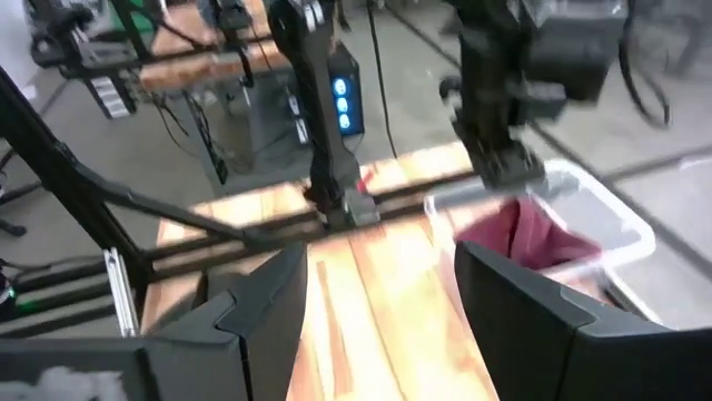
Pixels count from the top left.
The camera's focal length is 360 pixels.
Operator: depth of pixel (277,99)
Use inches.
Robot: 92.8 in
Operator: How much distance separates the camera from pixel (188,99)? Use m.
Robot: 1.465 m
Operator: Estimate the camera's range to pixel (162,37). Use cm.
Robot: 159.0 cm
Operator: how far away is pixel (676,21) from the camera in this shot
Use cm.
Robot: 258.3 cm
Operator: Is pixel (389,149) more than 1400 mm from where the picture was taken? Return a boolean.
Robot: True
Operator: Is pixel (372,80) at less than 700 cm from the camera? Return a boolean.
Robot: True
